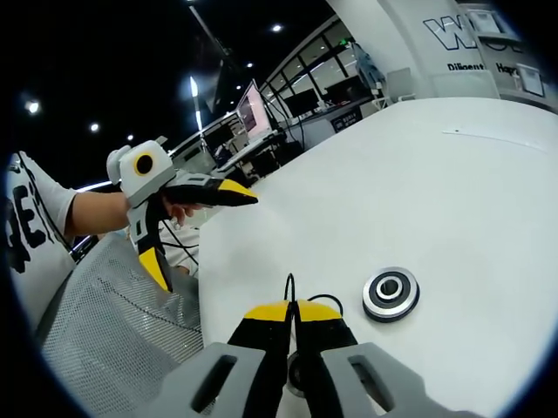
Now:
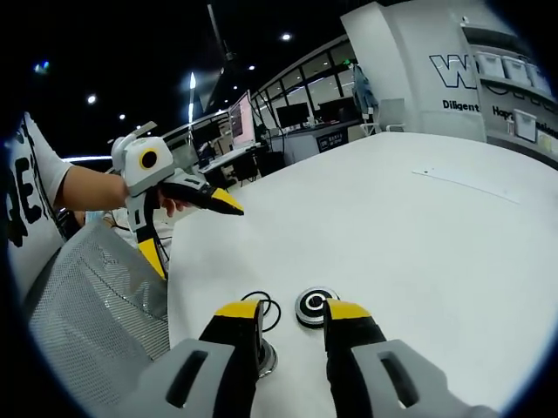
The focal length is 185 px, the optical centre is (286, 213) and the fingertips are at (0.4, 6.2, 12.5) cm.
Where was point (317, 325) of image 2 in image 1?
[393, 316]
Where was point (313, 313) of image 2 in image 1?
[386, 302]
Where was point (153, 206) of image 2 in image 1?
[162, 216]
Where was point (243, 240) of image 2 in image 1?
[271, 234]
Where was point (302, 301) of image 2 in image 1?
[371, 289]
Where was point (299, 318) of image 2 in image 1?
[368, 310]
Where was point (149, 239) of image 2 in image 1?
[150, 248]
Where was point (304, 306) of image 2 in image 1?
[375, 295]
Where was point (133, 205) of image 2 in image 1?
[135, 216]
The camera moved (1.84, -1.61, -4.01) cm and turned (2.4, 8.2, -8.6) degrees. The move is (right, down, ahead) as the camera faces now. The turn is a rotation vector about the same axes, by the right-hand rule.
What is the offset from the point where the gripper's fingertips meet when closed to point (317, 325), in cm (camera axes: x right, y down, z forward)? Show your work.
In image 1: (393, 316)
Lens distortion: too large to triangulate
Depth ≈ 14.4 cm
Right of the camera ≈ 2.8 cm
Down from the camera ≈ 10.2 cm
Offset = (right, down, depth) - fingertips = (2.8, 10.2, 14.4) - (0.4, 6.2, 12.5) = (2.4, 4.0, 1.9) cm
If I closed now, would that point be between the fingertips? no
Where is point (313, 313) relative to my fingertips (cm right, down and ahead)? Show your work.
In image 1: (386, 302)
Lens distortion: too large to triangulate
Depth ≈ 14.8 cm
Right of the camera ≈ 2.4 cm
Down from the camera ≈ 9.0 cm
Offset = (right, down, depth) - fingertips = (2.4, 9.0, 14.8) - (0.4, 6.2, 12.5) = (2.0, 2.8, 2.3) cm
If I closed now, would that point be between the fingertips? no
